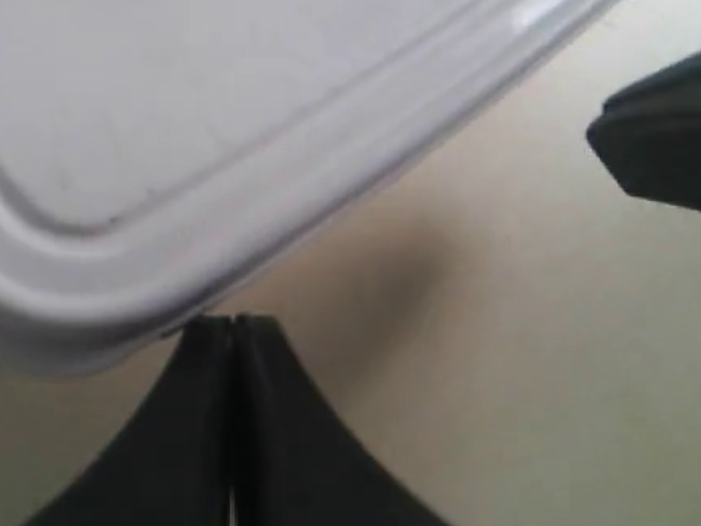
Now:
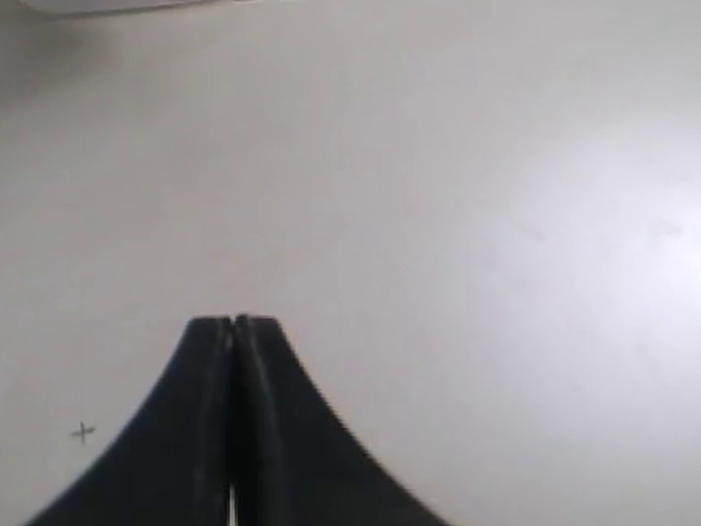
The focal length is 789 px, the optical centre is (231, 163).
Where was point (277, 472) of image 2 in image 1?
on the gripper
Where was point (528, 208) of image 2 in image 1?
out of view
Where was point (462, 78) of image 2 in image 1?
out of view
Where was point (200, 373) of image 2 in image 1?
on the gripper
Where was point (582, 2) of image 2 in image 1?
out of view
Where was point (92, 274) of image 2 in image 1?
out of view
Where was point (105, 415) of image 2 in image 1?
out of view
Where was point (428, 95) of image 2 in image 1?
out of view
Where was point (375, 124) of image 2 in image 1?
out of view
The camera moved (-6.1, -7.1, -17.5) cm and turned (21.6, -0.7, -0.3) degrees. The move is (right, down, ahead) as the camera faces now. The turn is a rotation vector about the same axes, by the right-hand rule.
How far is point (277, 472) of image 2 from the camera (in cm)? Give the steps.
Match in image 1: it moves with the camera, so can't triangulate
Depth by eye ≈ 7.6 cm
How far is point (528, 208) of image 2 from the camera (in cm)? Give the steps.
Match in image 1: out of view, so can't triangulate
Depth by eye ≈ 47.6 cm
